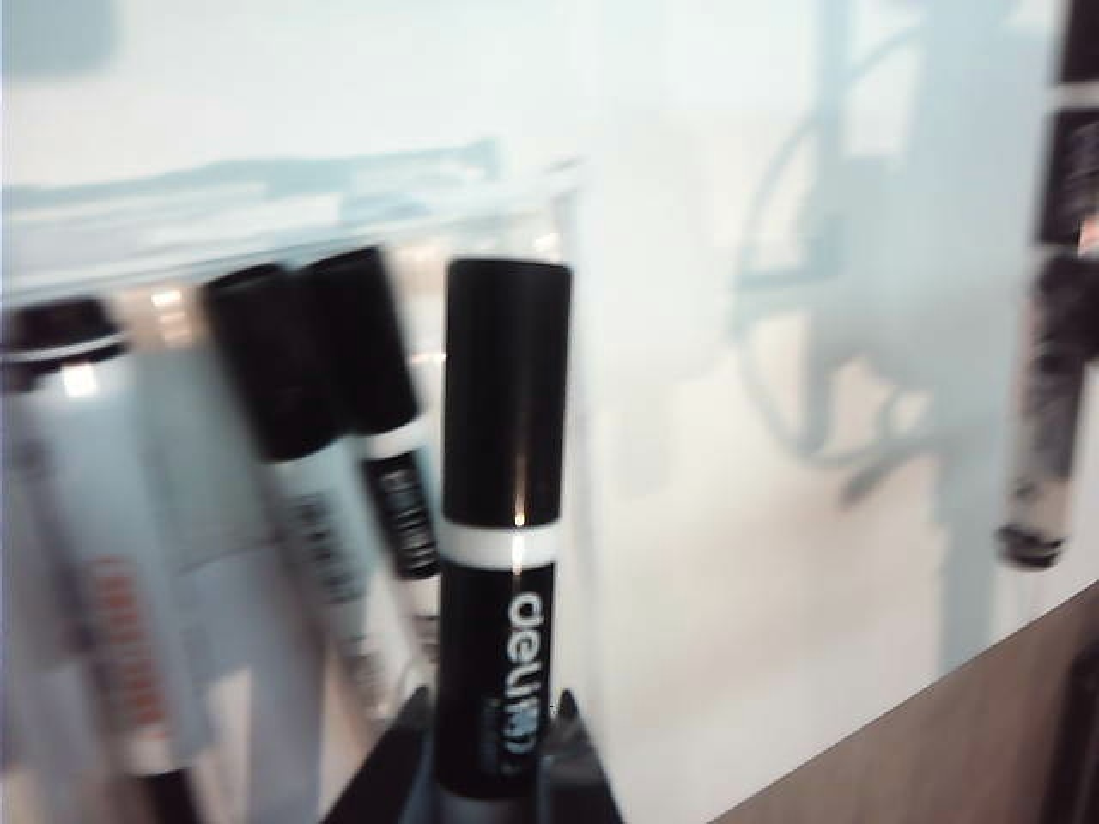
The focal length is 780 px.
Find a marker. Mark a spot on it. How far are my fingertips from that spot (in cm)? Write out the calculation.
Where the fingertips would meet: at (487, 726), depth ~ 9.5 cm
Marker: at (505, 304), depth ~ 8.2 cm
Ahead = object depth - fingertip depth = 8.2 - 9.5 = -1.3 cm
Right of the fingertips ~ 0.3 cm
Down from the fingertips ~ -4.9 cm
Total distance = sqrt(ahead**2 + right**2 + down**2) = sqrt((-1.3)**2 + 0.3**2 + (-4.9)**2) = 5.1 cm
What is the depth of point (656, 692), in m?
0.236
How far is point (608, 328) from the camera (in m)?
0.191
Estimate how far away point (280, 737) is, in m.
0.158
